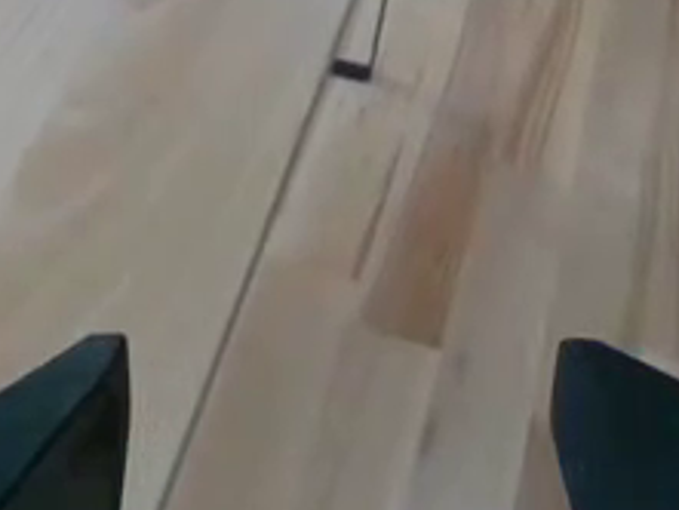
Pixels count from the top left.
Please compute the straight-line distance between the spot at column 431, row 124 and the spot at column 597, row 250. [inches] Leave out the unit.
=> 4.3
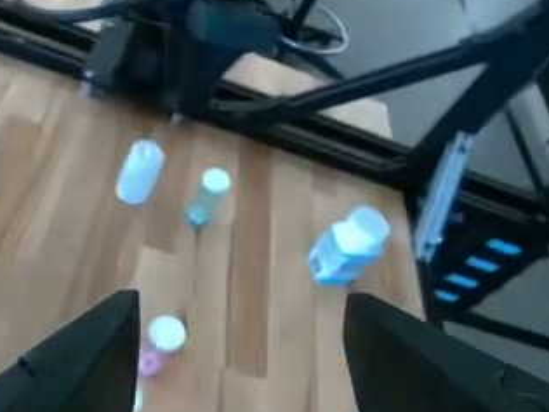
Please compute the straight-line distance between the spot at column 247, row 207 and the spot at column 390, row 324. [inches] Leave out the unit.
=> 20.5
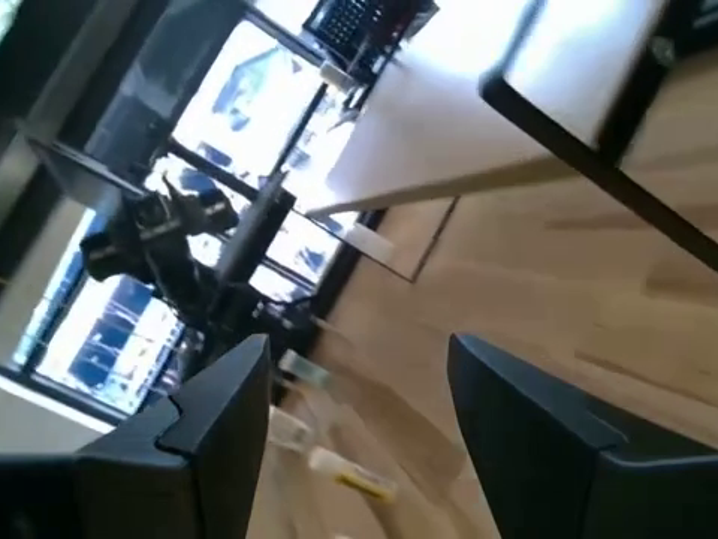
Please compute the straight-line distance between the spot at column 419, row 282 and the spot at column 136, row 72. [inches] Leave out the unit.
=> 132.5
